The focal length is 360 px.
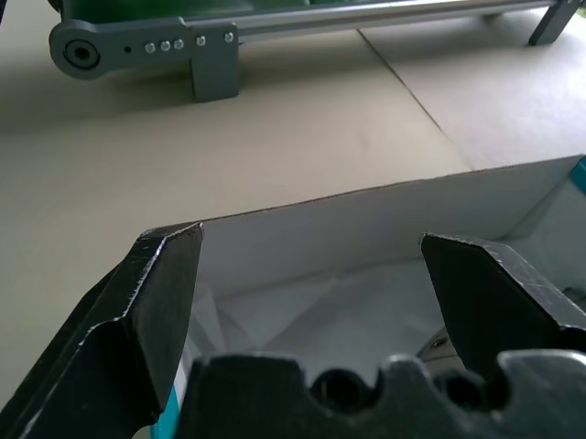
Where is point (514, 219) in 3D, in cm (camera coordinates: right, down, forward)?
(15.3, 0.1, 24.4)

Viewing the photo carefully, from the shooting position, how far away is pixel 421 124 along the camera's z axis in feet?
1.106

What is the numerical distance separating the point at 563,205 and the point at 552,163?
39 mm

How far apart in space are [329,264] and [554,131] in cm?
30.2

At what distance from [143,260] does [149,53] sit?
242 millimetres

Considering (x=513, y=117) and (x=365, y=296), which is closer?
(x=365, y=296)

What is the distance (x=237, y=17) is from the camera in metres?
0.280

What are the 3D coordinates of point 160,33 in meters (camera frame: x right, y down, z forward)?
(-0.092, -0.132, 0.255)

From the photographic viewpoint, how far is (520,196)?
0.226m

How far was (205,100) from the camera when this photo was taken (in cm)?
30.8

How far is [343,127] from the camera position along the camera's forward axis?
0.318m

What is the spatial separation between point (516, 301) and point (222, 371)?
5.3cm

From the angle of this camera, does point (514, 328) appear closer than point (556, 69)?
Yes

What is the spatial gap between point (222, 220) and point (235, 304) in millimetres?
66

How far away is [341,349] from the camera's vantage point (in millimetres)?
196

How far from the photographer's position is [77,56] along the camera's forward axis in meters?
0.242

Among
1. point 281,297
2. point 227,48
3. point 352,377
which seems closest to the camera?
point 352,377

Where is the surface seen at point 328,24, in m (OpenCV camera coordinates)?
(0.034, -0.174, 0.320)

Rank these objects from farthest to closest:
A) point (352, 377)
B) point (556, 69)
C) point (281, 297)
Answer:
point (556, 69)
point (281, 297)
point (352, 377)

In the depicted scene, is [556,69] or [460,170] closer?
[460,170]

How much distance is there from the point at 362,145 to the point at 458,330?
9.47 inches

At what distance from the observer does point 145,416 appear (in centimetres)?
6.5

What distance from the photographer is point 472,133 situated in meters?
0.339
